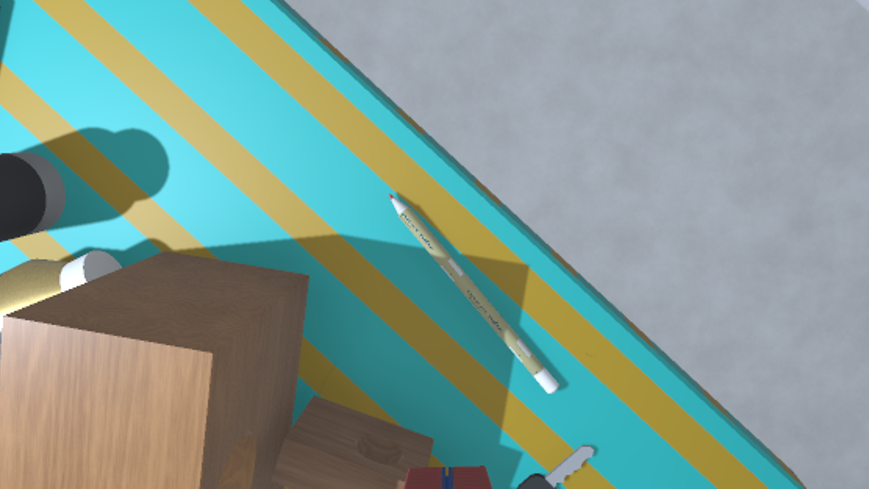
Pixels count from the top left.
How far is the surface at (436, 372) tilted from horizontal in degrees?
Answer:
0 deg
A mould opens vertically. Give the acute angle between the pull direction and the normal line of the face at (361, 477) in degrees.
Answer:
1 deg
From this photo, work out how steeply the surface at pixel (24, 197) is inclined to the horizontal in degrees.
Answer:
90 deg
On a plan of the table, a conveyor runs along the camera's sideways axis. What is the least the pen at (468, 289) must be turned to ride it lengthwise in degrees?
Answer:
50 deg
